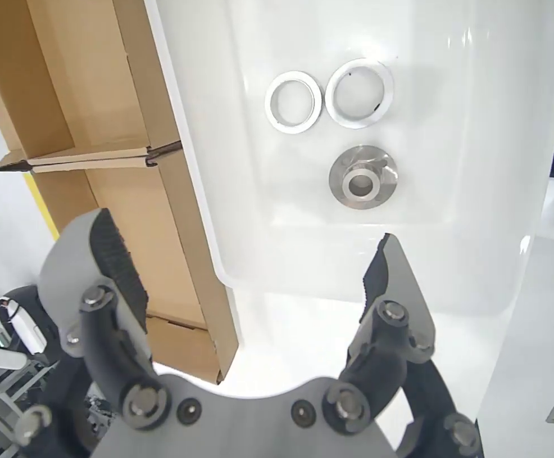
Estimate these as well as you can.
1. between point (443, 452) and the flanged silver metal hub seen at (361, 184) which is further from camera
The flanged silver metal hub seen at (361, 184) is more distant.
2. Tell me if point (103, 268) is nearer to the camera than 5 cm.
no
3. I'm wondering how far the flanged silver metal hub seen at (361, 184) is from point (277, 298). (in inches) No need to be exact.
About 7 in apart.
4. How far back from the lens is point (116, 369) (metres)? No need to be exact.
Maybe 0.06 m.
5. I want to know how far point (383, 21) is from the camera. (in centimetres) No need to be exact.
Roughly 19 cm.
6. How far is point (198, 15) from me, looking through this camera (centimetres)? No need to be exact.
It's 22 cm away.
